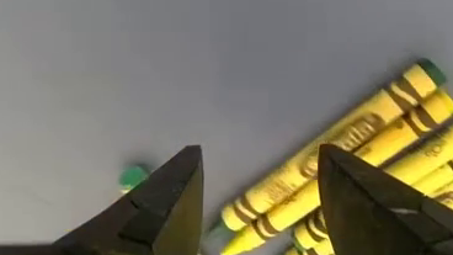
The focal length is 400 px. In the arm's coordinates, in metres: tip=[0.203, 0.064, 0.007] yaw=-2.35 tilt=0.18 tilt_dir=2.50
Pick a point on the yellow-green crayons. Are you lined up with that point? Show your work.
Yellow-green crayons: at (376, 152)
Going straight down, the gripper lands at: (261, 128)
Error right in the image: about 0.034 m
Error up in the image: about -0.004 m
Image right, in the arm's axes = (cos(yaw), sin(yaw)) = (cos(-2.35), sin(-2.35)) = (-0.703, -0.711)
Image up, in the arm's axes = (-sin(yaw), cos(yaw)) = (0.711, -0.703)
Move = error right * image right + error up * image up = 0.034 * (-0.703, -0.711) + (-0.004) * (0.711, -0.703) = (-0.027, -0.021) m
Target = tip + move = (0.203, 0.064) + (-0.027, -0.021) = (0.176, 0.043) m
Distance to move = sqrt((-0.027)^2 + (-0.021)^2) = 0.034 m
Lined up (within 0.02 m)? 0.034 >= 0.02, so no
